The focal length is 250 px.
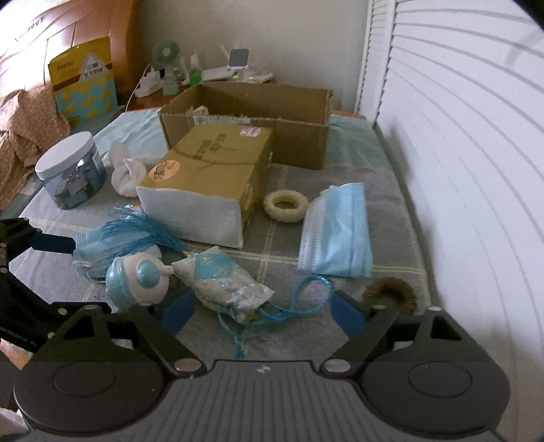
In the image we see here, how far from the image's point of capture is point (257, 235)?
0.239 m

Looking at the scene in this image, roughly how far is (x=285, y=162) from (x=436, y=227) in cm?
19.7

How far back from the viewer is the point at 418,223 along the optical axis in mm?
266

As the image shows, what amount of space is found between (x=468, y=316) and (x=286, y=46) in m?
1.008

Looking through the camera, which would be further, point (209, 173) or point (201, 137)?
point (201, 137)

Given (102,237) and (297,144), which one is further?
(297,144)

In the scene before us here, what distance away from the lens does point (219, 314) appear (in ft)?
0.575

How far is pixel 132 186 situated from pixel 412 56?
435 millimetres

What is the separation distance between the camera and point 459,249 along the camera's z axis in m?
0.176

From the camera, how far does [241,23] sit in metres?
0.728

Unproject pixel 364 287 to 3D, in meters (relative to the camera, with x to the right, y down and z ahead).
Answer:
(0.083, 0.045, 0.196)

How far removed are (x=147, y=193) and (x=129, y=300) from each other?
0.302 ft

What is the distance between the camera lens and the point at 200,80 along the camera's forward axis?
0.748 m

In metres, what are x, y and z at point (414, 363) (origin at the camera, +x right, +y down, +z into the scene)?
(0.040, 0.034, 0.051)

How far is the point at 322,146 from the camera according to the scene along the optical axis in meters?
0.282

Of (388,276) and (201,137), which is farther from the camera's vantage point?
(201,137)

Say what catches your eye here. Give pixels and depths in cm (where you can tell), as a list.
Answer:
- brown ring (391,294)
- cream ring (285,206)
- small fan (167,64): 69.4 cm
- blue cord (306,299)

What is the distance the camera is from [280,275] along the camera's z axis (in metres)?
0.209
